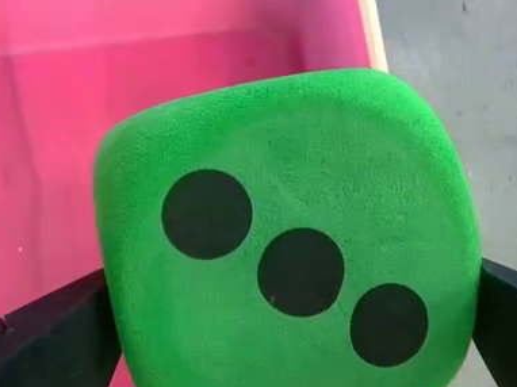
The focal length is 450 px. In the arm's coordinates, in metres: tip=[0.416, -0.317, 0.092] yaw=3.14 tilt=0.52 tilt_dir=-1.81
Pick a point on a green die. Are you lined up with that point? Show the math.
Green die: at (288, 229)
Where the gripper would land: (308, 284)
Gap right in the picture ~ -0.009 m
Gap up in the picture ~ 0.011 m
Picture right, in the arm's axes = (cos(yaw), sin(yaw)) = (cos(3.14), sin(3.14)) = (-1.000, 0.002)
Picture up, in the arm's axes = (-sin(yaw), cos(yaw)) = (-0.002, -1.000)
Move = gap right * picture right + gap up * picture up = -0.009 * (-1.000, 0.002) + 0.011 * (-0.002, -1.000) = (0.009, -0.011) m
Goal = tip + move = (0.416, -0.317) + (0.009, -0.011) = (0.425, -0.328) m
Length of the move = sqrt(0.009**2 + (-0.011)**2) = 0.014 m
Lined up (within 0.02 m)? 0.014 < 0.02, so yes
